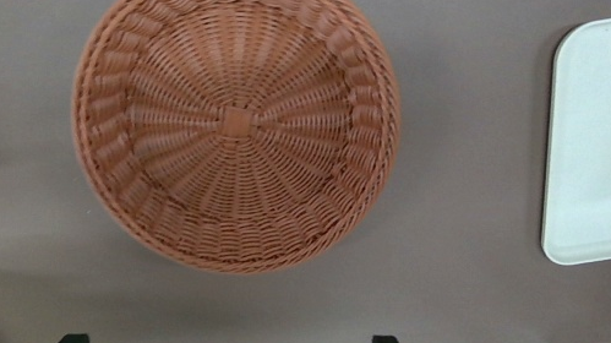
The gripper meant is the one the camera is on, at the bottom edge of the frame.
EE-frame vertical error the basket at 238,110	0.078 m up
TCP to the basket at 238,110 along tool axis	0.317 m
